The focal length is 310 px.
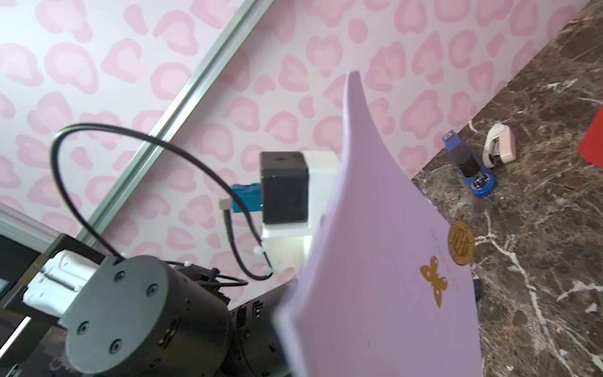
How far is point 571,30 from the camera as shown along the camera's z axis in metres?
0.497

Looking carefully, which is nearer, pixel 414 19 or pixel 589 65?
pixel 589 65

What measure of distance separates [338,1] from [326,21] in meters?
0.033

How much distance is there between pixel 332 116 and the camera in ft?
2.027

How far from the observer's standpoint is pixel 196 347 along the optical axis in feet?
0.512

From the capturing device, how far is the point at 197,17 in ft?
1.792

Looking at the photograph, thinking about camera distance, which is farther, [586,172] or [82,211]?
[82,211]

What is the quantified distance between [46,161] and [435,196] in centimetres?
68.6

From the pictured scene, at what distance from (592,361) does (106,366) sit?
1.202ft

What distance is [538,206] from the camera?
1.196 ft

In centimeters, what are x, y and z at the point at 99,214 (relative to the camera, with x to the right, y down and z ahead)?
(-36.3, 4.9, 62.8)

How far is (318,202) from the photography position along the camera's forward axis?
0.161 meters

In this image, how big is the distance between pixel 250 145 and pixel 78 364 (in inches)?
20.07

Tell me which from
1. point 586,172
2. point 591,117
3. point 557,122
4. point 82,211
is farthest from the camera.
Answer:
point 82,211

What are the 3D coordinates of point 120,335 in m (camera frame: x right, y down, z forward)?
(-0.080, 0.062, 0.147)

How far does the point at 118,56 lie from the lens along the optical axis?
0.565 metres

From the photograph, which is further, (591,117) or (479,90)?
(479,90)

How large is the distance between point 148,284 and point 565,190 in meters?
0.445

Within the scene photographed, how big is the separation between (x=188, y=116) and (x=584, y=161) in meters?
0.583

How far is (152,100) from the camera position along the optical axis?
23.32 inches

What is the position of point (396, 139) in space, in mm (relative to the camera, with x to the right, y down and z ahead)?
(200, -93, 637)

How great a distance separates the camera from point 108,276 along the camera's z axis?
173 mm

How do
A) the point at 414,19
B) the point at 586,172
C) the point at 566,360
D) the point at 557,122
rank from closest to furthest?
the point at 566,360
the point at 586,172
the point at 557,122
the point at 414,19
